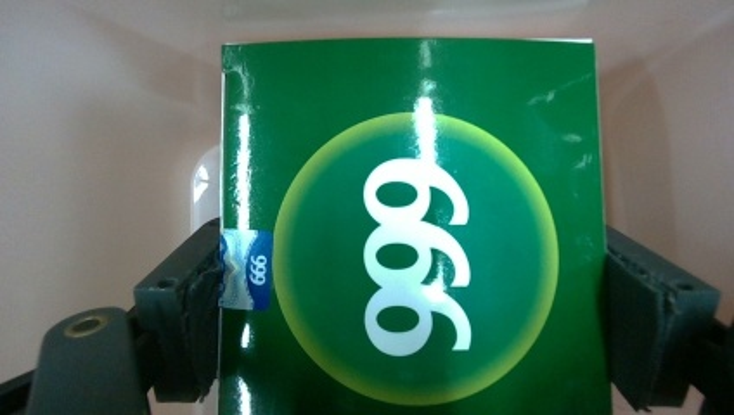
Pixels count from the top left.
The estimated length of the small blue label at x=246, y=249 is 16 millimetres.
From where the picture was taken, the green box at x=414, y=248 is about 76 millimetres away.
